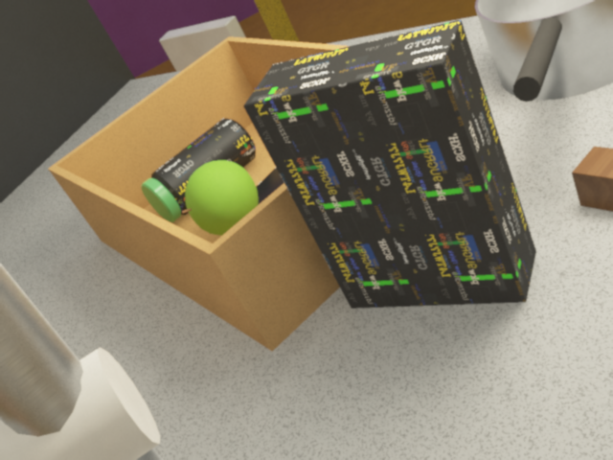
how far away is the box seen at (398, 171) from the camera in this shot
Answer in cm. Answer: Its depth is about 55.4 centimeters.
Roughly how far is the jar seen at (194, 155) from the box seen at (398, 171) in the actual scene, in cm? Answer: About 42.0 centimeters apart.
The jar seen at (194, 155) — depth, in cm? Answer: Looks like 91.9 centimeters.
Checking: how far is pixel (509, 0) from my camera right now, in cm? Answer: I'd estimate 88.7 centimeters.
Which is farther from the spot the photo was taken from, pixel (21, 263) or pixel (497, 165)? Answer: Pixel (21, 263), by depth.
